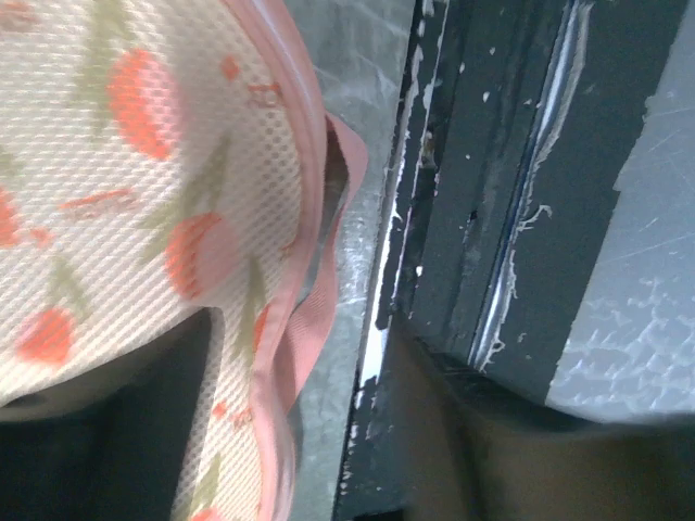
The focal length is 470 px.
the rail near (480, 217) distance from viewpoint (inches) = 8.4
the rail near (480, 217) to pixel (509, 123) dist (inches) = 1.6
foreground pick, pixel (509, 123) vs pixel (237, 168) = pixel (237, 168)
